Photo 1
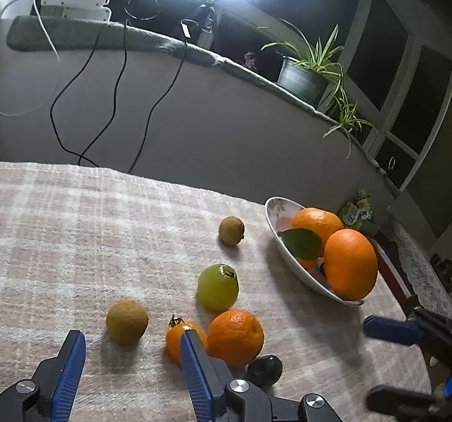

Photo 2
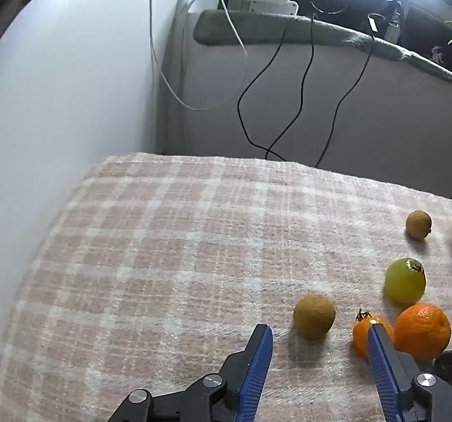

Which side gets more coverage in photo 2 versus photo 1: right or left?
left
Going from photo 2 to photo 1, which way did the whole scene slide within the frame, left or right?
left
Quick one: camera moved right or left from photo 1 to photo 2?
left
